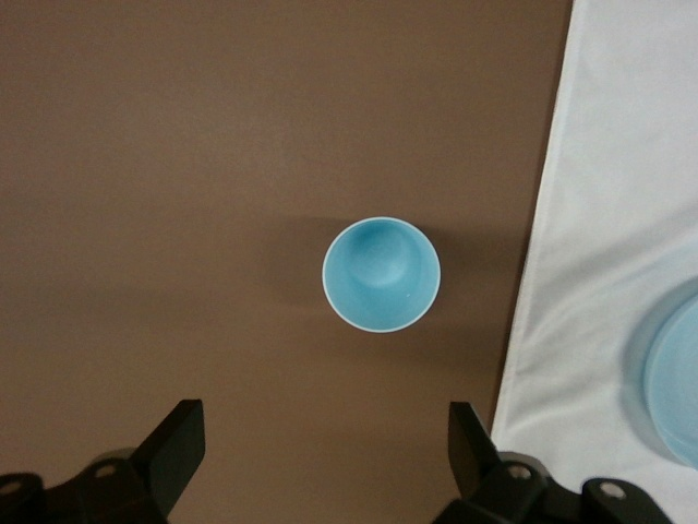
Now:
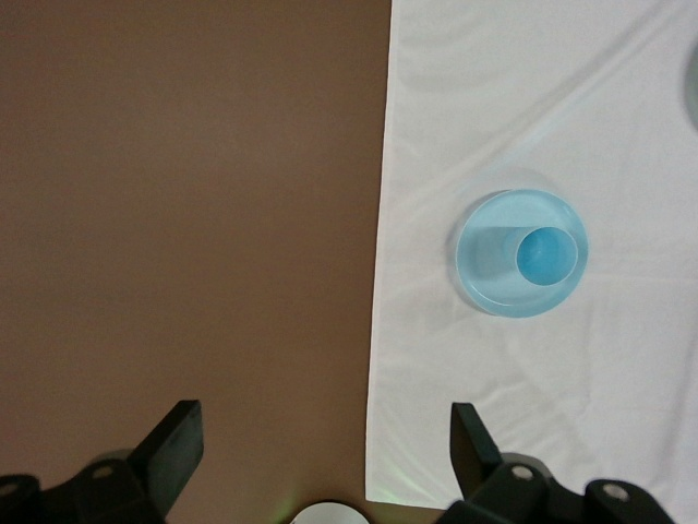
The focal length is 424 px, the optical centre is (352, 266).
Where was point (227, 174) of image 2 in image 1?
[270, 207]
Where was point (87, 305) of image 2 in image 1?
[19, 403]
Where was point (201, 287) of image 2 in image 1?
[210, 388]
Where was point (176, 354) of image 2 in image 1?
hidden
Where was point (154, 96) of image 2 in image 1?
[155, 68]
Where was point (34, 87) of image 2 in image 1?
out of view
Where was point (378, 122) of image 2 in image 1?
[537, 140]
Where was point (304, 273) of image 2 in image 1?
[385, 377]
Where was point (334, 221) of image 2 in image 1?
[443, 297]
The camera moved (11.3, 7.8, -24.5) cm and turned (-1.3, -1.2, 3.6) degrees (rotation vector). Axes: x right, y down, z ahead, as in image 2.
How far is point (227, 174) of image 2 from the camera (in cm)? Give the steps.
Same point in image 1: (270, 207)
Lens distortion: small
Without the rotation = (270, 207) rotated by (1.3, 1.2, -3.6) degrees = (275, 202)
Shift in x = 275 - 227 = 48 px
Pixels from centre = 275 - 352 = -77 px
Depth = (focal length · move right - pixels from centre · move ahead) / shift = (424 · 11.3 - (-77) · (-24.5)) / 48 = (4791.2 - 1886.5) / 48 = 2904.7 / 48 = 60.5 cm
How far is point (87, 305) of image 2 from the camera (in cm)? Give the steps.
Same point in image 1: (19, 403)
Lens distortion: small
Without the rotation = (19, 403) rotated by (1.3, 1.2, -3.6) degrees = (44, 410)
Shift in y = 410 - 305 = 105 px
Pixels from centre = 410 - 266 = 144 px
Depth = (focal length · move down - pixels from centre · move ahead) / shift = (424 · 7.8 - 144 · (-24.5)) / 105 = (3307.2 - (-3528)) / 105 = 6835.2 / 105 = 65.1 cm
